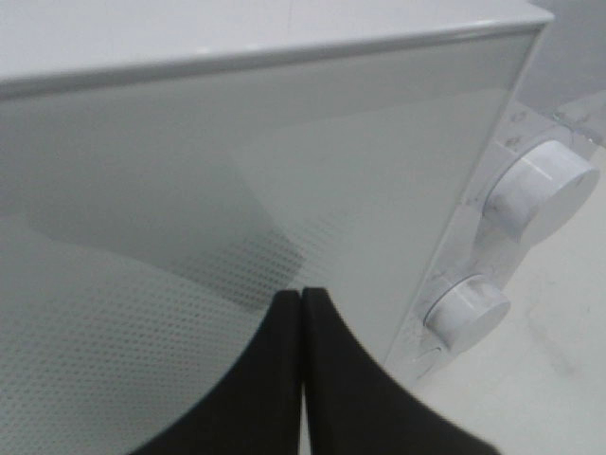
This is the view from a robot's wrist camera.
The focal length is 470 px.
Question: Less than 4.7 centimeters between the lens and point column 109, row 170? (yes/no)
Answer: no

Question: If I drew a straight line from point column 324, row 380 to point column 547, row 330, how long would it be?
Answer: 34.2 centimeters

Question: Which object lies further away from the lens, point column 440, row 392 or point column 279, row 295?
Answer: point column 440, row 392

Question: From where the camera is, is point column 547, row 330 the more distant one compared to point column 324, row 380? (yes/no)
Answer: yes

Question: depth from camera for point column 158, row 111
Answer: 7.9 centimeters

